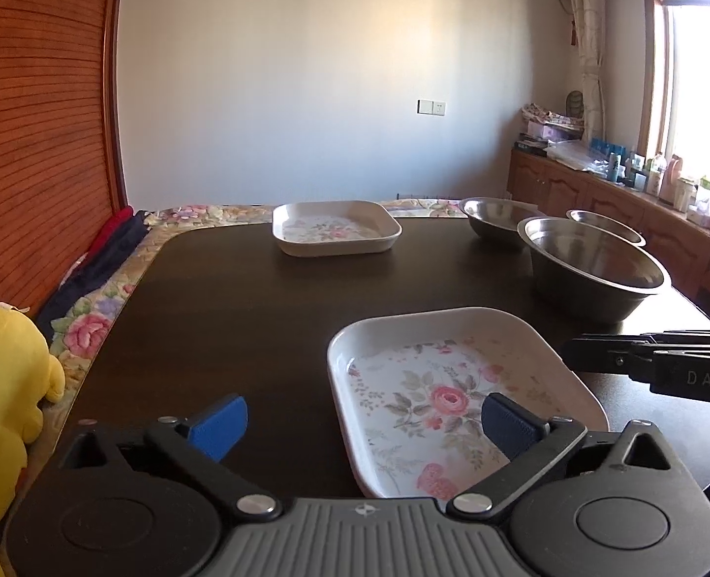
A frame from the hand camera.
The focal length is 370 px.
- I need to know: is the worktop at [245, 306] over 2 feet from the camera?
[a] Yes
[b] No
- b
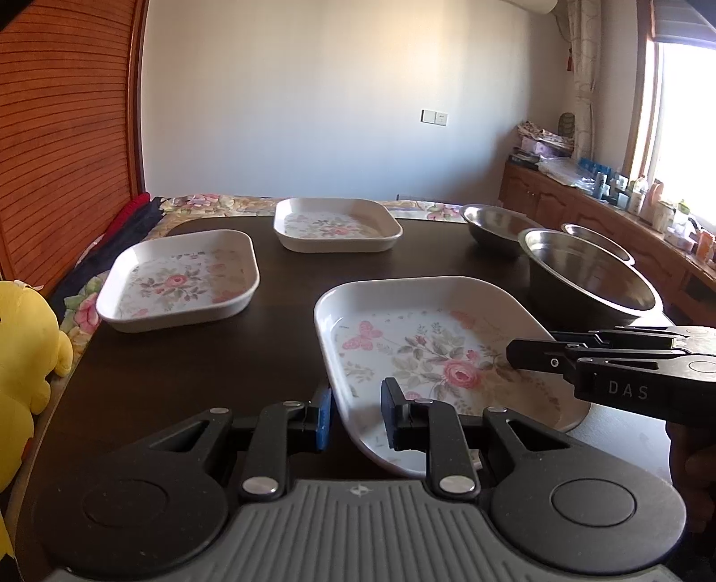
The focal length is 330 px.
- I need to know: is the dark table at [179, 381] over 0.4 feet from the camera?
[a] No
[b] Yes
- b
